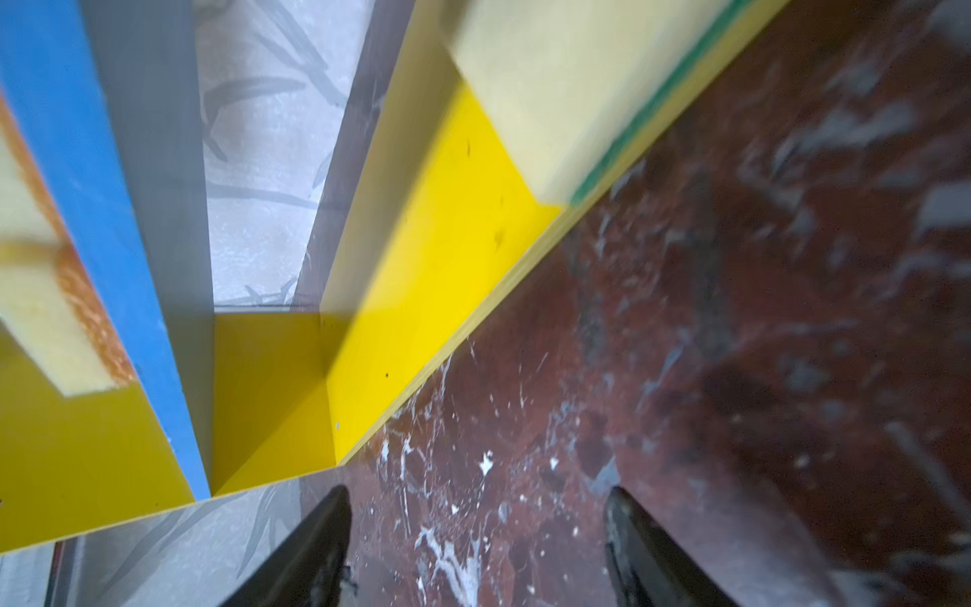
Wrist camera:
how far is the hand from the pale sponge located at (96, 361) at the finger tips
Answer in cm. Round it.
The fingertips are 14 cm from the pale sponge located at (96, 361).

